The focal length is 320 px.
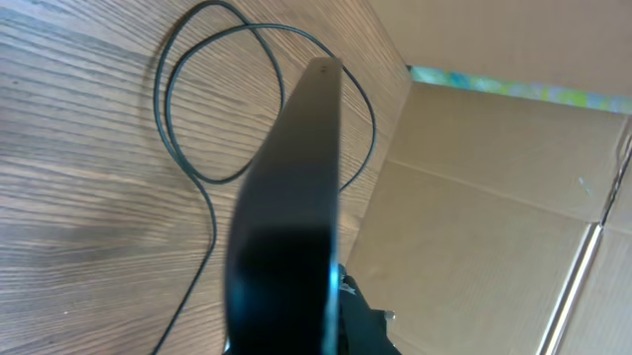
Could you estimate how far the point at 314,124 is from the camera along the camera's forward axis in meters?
0.08

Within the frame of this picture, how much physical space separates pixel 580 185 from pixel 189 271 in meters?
0.71

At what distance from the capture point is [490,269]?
66.4cm

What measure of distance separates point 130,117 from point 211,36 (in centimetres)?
12.0

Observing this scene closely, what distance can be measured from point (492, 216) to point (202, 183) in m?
0.59

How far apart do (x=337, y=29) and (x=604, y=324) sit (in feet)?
2.27

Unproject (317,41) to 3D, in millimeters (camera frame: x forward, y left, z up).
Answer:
(476, -1, 203)

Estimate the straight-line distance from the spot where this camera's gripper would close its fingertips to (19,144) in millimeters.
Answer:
278

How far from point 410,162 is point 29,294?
0.71 m

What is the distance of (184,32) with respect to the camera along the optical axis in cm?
31.9

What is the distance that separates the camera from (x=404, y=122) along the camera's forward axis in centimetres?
81.1

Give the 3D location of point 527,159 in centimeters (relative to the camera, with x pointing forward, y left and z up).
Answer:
(66.3, -43.9, 3.9)

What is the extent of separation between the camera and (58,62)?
0.25 meters

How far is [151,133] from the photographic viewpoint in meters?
0.32

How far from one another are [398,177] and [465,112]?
0.21 meters

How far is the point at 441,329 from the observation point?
0.69 meters

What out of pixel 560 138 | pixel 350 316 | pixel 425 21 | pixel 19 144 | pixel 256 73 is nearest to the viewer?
pixel 350 316

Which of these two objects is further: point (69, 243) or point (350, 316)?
point (69, 243)

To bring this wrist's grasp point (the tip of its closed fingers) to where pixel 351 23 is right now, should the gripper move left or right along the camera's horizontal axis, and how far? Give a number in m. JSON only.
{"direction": "right", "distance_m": 0.058}

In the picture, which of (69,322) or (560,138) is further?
(560,138)

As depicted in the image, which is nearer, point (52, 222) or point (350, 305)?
point (350, 305)

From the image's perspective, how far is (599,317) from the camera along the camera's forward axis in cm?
57.0

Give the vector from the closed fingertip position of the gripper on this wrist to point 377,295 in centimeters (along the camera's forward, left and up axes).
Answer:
(67.7, -14.7, -24.9)

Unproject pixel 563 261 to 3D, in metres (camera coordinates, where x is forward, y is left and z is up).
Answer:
(0.607, -0.471, -0.160)

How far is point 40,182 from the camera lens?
0.26 metres

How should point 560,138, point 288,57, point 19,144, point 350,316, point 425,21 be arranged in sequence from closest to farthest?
point 350,316 → point 19,144 → point 288,57 → point 425,21 → point 560,138

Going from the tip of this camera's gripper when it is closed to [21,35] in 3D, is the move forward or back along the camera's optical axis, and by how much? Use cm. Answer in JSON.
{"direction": "forward", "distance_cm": 13.2}
